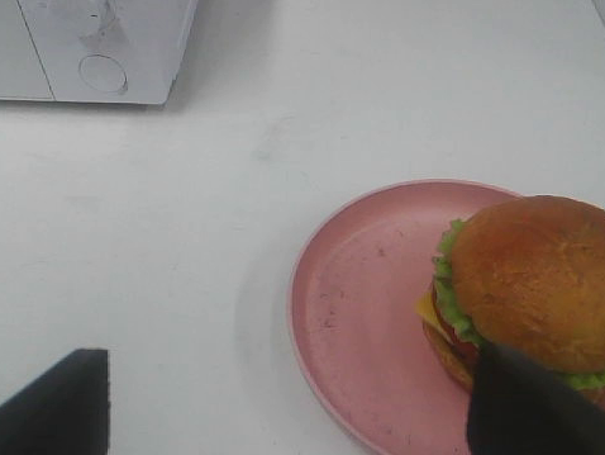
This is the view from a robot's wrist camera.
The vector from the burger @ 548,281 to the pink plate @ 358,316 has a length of 13 centimeters.
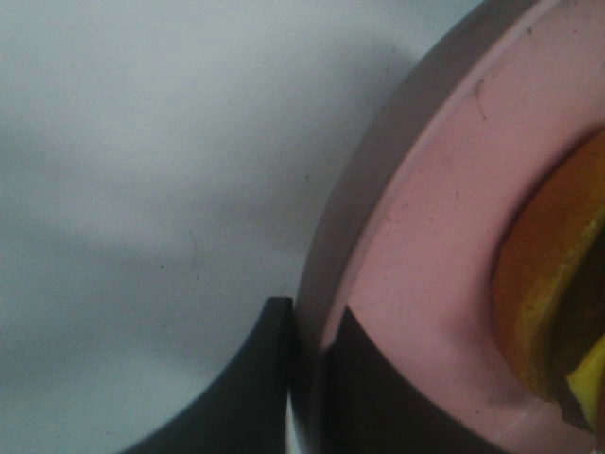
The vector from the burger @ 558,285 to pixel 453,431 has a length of 7 centimeters.
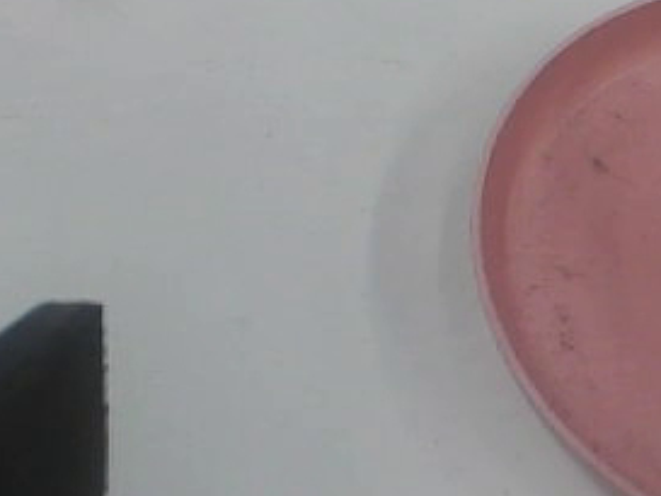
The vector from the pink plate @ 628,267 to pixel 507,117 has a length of 6 centimeters.
